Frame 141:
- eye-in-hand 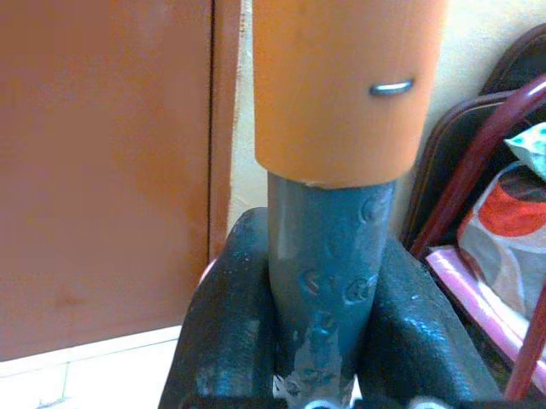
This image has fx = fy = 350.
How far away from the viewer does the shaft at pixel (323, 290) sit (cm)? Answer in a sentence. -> The distance from the camera to the shaft at pixel (323, 290) comes out to 5.9 cm.
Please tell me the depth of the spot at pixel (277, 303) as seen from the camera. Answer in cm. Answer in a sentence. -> The depth of the spot at pixel (277, 303) is 6.4 cm.
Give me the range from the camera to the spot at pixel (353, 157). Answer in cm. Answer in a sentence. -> The distance from the camera to the spot at pixel (353, 157) is 5.6 cm.
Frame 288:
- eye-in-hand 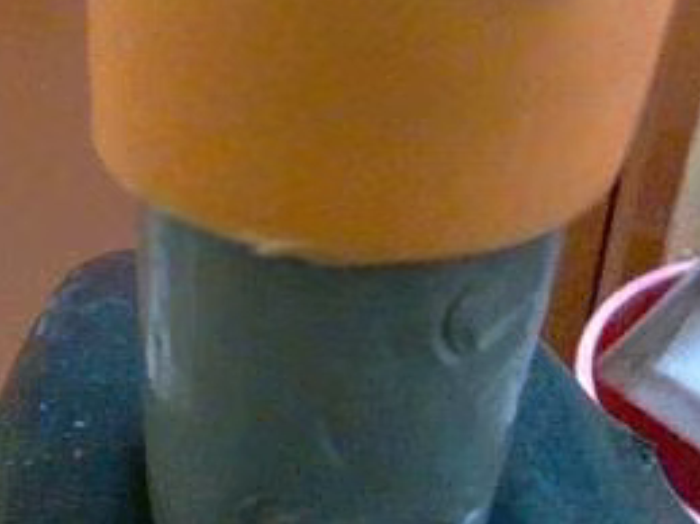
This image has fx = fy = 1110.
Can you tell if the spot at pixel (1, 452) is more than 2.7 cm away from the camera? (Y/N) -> Y
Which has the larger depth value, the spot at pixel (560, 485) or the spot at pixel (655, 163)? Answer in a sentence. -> Seen from the camera, of the spot at pixel (560, 485) and the spot at pixel (655, 163) the further one is the spot at pixel (655, 163).
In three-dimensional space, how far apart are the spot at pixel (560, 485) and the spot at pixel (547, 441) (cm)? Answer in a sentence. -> Measured in 3D, the distance from the spot at pixel (560, 485) to the spot at pixel (547, 441) is 0.3 cm.
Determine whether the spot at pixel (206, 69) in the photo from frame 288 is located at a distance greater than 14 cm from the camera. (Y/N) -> N
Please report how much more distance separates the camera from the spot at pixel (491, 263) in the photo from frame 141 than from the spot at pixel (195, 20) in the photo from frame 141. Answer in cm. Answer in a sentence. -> The spot at pixel (491, 263) in the photo from frame 141 is farther from the camera than the spot at pixel (195, 20) in the photo from frame 141 by 21.5 cm.
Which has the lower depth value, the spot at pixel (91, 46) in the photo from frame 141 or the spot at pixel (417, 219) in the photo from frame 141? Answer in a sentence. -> Of the spot at pixel (91, 46) in the photo from frame 141 and the spot at pixel (417, 219) in the photo from frame 141, the shallower in depth is the spot at pixel (91, 46) in the photo from frame 141.
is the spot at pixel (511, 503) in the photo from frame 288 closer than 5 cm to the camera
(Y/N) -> N
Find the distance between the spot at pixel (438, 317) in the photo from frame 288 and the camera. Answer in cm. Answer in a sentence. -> Measured from the camera, the spot at pixel (438, 317) in the photo from frame 288 is 6.2 cm away.
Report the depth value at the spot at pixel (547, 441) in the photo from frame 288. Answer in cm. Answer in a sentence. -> The camera depth at the spot at pixel (547, 441) in the photo from frame 288 is 7.0 cm.
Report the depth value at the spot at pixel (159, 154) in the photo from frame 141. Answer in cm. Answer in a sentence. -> The camera sees the spot at pixel (159, 154) in the photo from frame 141 at a depth of 58.6 cm.
